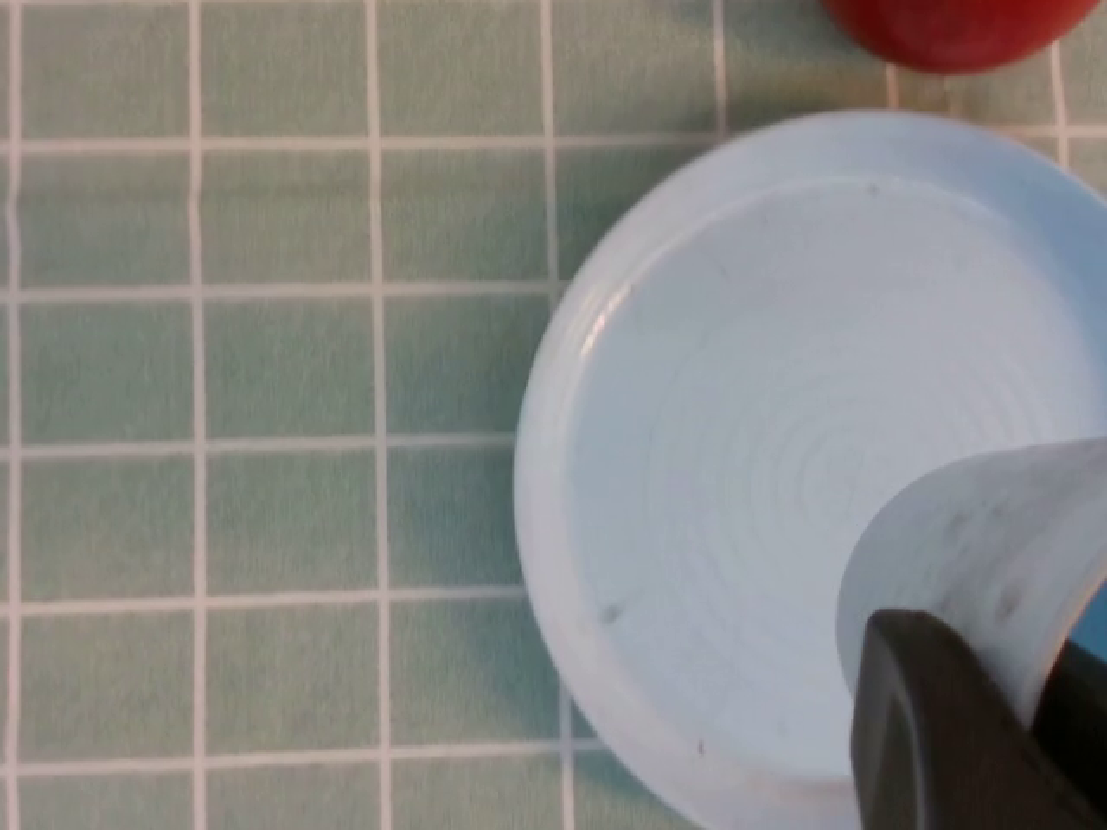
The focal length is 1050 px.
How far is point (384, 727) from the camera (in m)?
0.299
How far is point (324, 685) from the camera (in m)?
0.300
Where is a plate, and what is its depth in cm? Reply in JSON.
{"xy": [761, 466], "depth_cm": 30.8}
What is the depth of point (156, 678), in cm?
29.8
